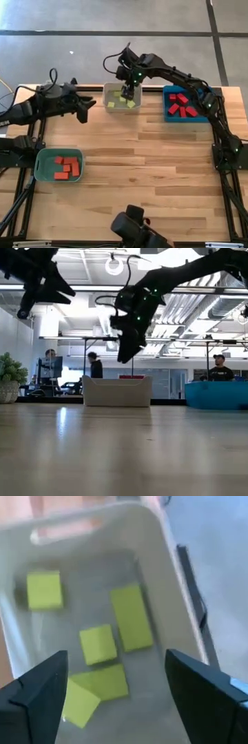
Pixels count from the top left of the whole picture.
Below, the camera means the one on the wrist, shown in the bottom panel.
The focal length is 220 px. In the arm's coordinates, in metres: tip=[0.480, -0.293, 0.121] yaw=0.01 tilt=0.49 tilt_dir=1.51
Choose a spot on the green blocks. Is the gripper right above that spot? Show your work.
Green blocks: pixel (97, 645)
Where the gripper would land: (106, 654)
Error right in the picture ≈ -0.008 m
Error up in the picture ≈ 0.008 m
Picture right, in the arm's axes = (cos(yaw), sin(yaw)) = (cos(0.01), sin(0.01)) = (1.000, 0.010)
Picture up, in the arm's axes = (-sin(yaw), cos(yaw)) = (-0.010, 1.000)
Move = error right * picture right + error up * picture up = -0.008 * (1.000, 0.010) + 0.008 * (-0.010, 1.000) = (-0.008, 0.008) m
Target = tip + move = (0.480, -0.293) + (-0.008, 0.008) = (0.472, -0.285) m
Distance to move = sqrt((-0.008)^2 + 0.008^2) = 0.011 m
Lined up (within 0.02 m)? 0.011 < 0.02, so yes
